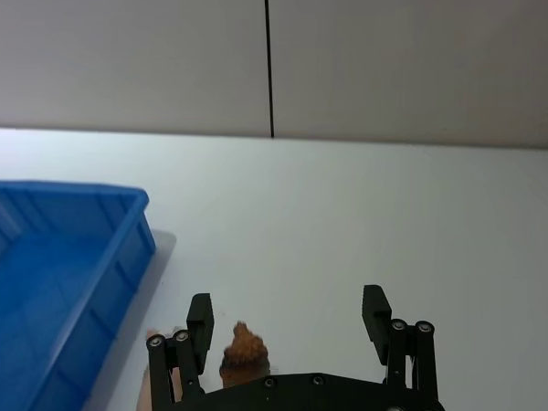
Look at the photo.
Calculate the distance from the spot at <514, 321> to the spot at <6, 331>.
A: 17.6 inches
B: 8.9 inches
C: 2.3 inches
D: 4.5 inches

A

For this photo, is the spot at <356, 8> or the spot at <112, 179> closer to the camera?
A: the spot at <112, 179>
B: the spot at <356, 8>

B

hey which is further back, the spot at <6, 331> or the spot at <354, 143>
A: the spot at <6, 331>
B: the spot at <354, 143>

B

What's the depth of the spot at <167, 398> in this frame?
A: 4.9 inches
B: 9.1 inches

A

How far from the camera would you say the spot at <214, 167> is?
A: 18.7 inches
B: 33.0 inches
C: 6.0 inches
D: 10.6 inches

A

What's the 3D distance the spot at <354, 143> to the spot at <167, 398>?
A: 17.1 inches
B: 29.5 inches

A

